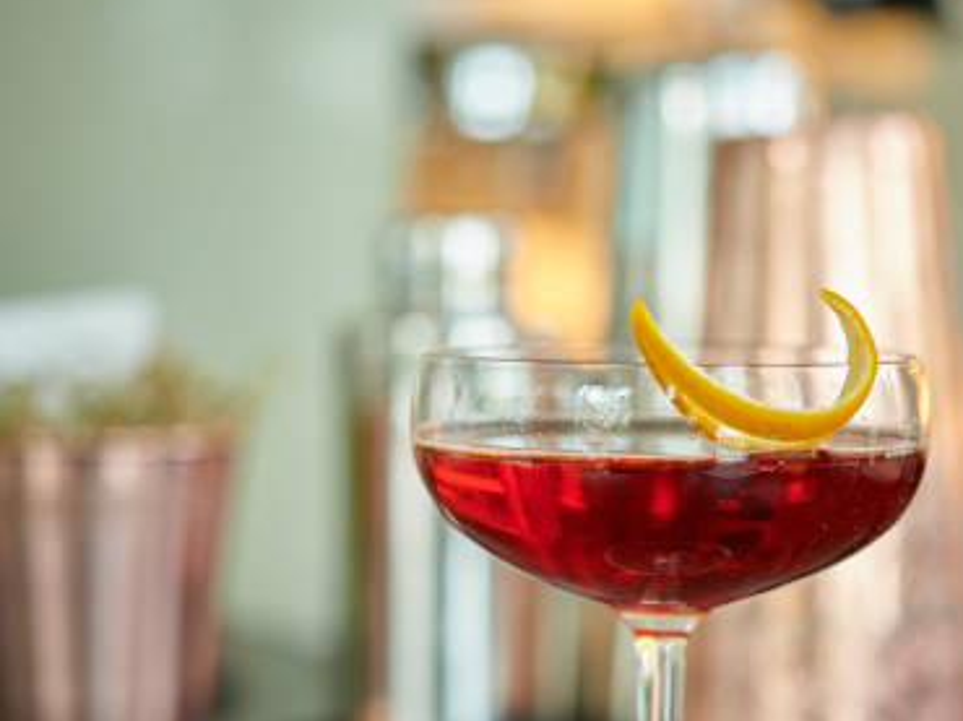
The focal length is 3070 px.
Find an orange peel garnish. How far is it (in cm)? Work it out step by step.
Pixel: (756, 415)
Opposite edges: (659, 383), (870, 389)
Size in the image = sqrt((870 - 659)**2 + (389 - 383)**2) = 211 px
True size ~ 3.9 cm
Distance = focal length * true size / size in the image = 3070 * 3.9 / 211 = 56.7 cm
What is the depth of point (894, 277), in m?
0.791
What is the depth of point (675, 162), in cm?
85.2
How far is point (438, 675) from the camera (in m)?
0.858
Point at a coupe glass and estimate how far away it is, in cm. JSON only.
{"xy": [664, 573], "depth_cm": 58.2}
